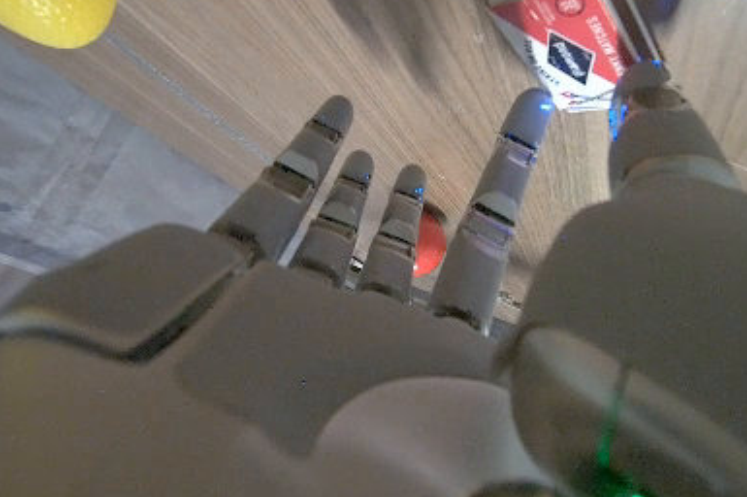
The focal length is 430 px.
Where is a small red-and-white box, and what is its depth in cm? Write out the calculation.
Location: (561, 4)
Opposite edges: (523, 56), (635, 7)
Size in the image = sqrt((635 - 523)^2 + (56 - 7)^2) = 122 px
True size: about 3.7 cm
Depth = focal length * true size / size in the image = 430 * 3.7 / 122 = 13.0 cm
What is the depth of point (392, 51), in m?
0.201
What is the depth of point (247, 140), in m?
0.449
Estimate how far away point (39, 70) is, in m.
0.508
